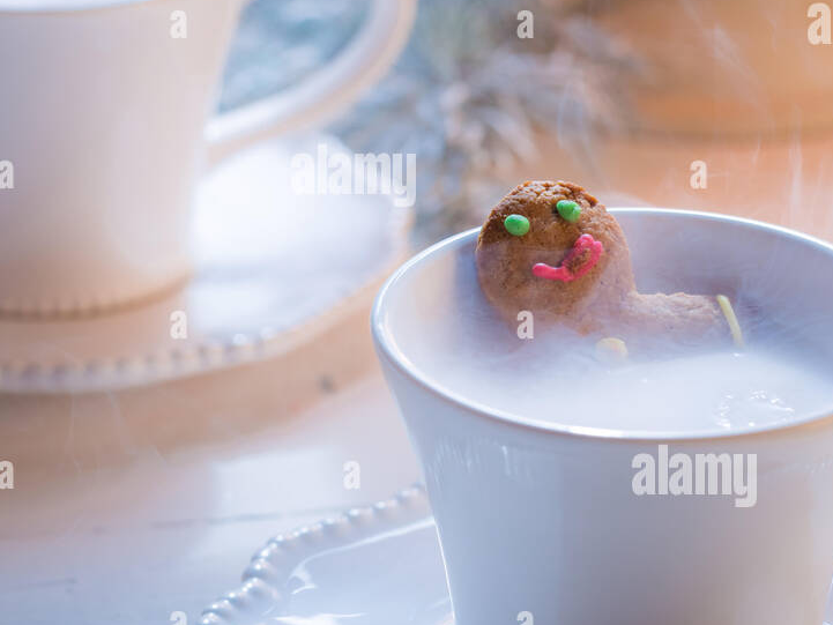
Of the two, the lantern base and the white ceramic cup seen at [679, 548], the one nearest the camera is the white ceramic cup.
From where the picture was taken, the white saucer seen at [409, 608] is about 0.497 metres away.
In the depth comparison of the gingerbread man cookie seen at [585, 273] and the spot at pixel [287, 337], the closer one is the gingerbread man cookie seen at [585, 273].
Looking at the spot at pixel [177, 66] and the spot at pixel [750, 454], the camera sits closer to the spot at pixel [750, 454].
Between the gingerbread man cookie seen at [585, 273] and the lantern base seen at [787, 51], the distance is 0.246 metres.
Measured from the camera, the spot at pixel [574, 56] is 0.721 metres away.
